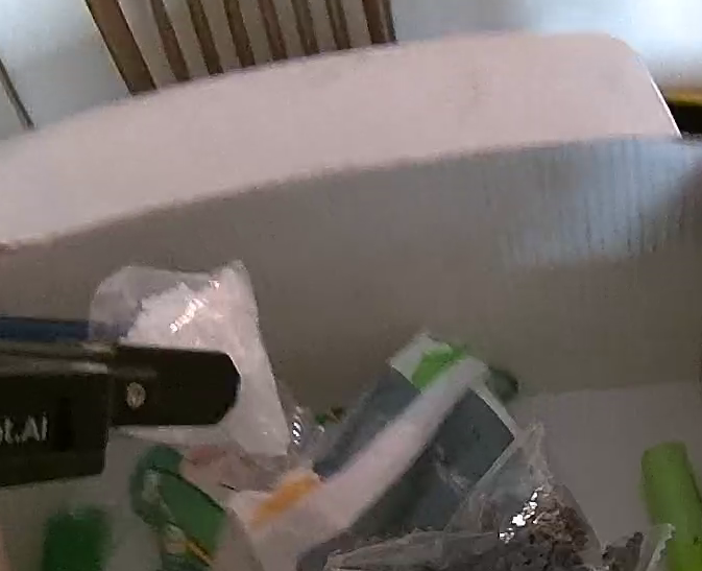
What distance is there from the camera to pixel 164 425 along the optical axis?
0.167 m

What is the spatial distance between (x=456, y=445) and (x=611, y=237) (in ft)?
0.272

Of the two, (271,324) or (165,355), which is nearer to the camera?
(165,355)

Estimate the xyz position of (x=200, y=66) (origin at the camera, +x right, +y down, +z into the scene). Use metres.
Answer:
(-0.253, -0.362, 1.234)

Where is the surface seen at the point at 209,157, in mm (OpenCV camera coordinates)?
(-96, -87, 512)

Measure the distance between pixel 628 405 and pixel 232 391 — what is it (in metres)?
0.164

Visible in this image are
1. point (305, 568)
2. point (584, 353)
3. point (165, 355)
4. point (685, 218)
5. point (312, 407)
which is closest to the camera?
point (165, 355)

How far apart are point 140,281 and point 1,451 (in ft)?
0.321

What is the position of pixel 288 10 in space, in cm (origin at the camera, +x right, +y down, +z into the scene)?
(-11.1, -42.8, 116.7)

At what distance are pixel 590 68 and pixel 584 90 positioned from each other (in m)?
0.031

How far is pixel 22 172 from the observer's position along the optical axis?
1.971 feet

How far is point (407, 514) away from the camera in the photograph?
0.723 ft

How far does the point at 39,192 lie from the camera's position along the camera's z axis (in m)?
0.563

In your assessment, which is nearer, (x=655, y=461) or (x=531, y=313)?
(x=655, y=461)

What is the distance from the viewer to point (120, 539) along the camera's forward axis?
30.2cm

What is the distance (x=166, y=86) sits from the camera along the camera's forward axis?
4.082ft

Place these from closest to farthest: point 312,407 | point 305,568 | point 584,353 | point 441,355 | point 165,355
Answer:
point 165,355 → point 305,568 → point 441,355 → point 584,353 → point 312,407

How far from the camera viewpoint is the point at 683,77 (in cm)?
124.8

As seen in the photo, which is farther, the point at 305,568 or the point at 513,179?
the point at 513,179

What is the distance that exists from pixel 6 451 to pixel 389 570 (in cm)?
7.6

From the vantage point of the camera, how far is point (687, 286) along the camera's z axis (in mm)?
247

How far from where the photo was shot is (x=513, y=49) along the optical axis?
1.696 ft

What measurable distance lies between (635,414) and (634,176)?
97mm
